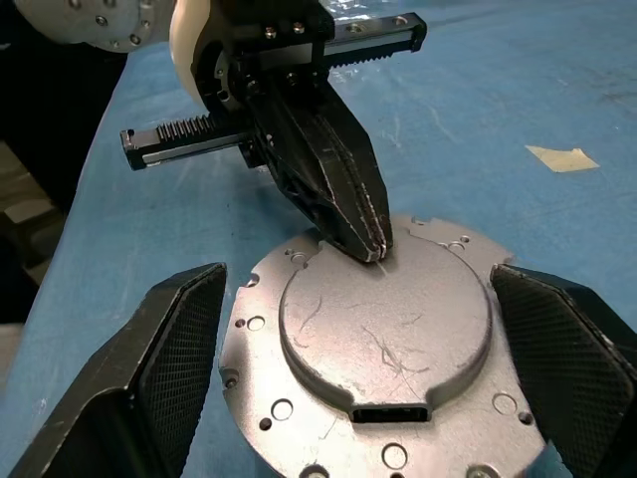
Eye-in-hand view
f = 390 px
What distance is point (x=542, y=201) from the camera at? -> 19.9 cm
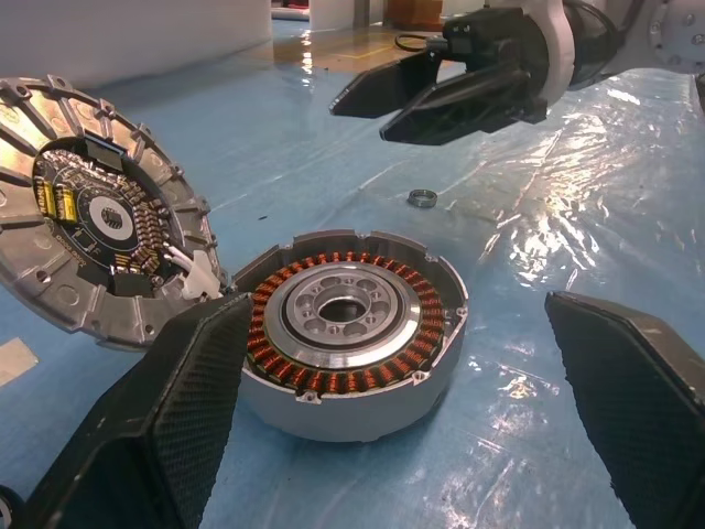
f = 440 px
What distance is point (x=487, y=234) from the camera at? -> 27.5 cm
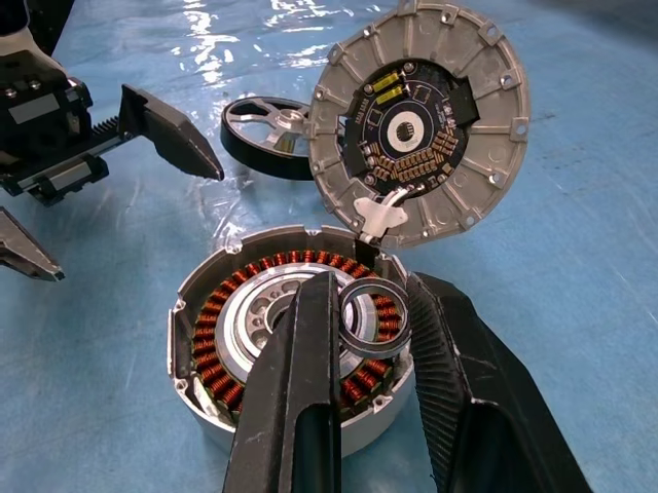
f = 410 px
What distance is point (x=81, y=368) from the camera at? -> 18.0 cm
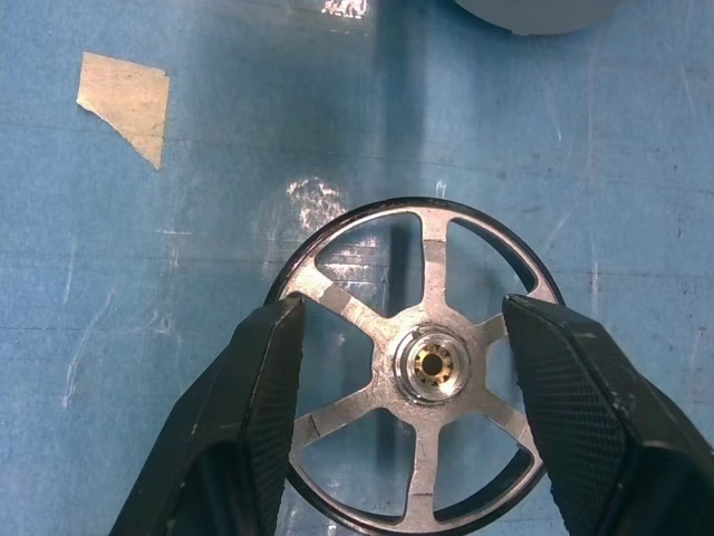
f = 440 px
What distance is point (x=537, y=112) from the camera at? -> 15.3 cm
